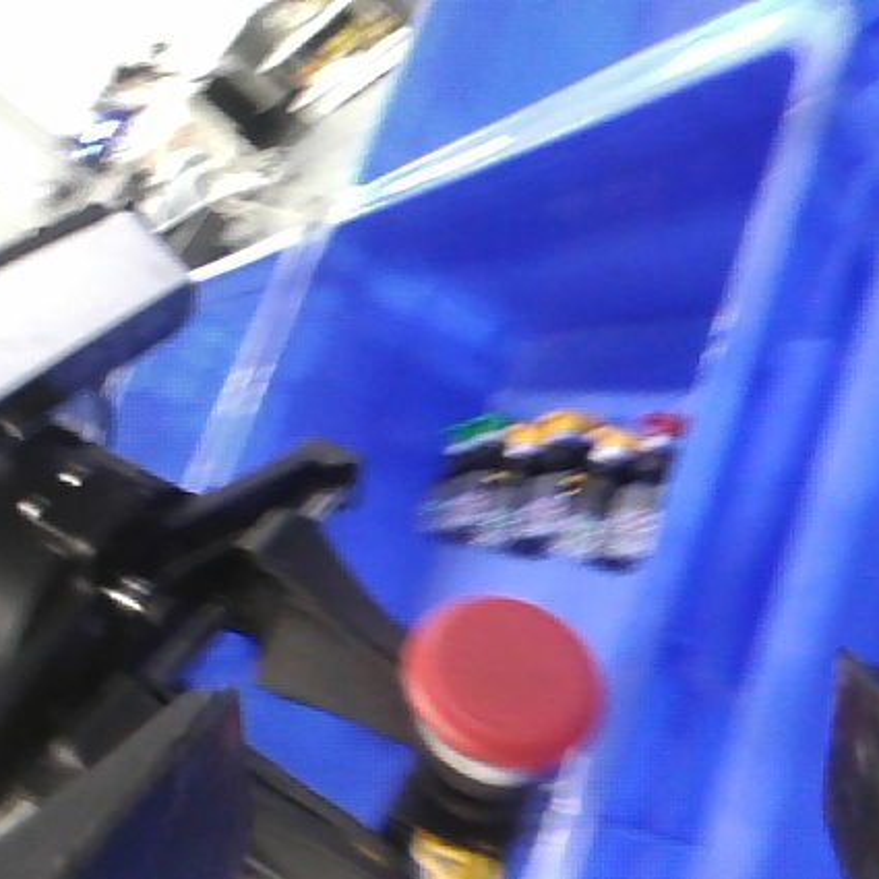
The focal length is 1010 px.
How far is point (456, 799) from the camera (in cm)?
20.6
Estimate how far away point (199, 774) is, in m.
0.101
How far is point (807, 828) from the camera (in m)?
0.208
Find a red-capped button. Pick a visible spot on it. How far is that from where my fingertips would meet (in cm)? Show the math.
Where the fingertips would meet: at (535, 750), depth ≈ 11.7 cm
Red-capped button: at (501, 681), depth ≈ 19.7 cm
Forward = object depth - fingertip depth = 19.7 - 11.7 = 8.0 cm
Right of the fingertips ≈ -0.6 cm
Down from the fingertips ≈ 0.8 cm
Straight-line distance = sqrt(forward^2 + right^2 + down^2) = sqrt(8.0^2 + (-0.6)^2 + 0.8^2) = 8.1 cm
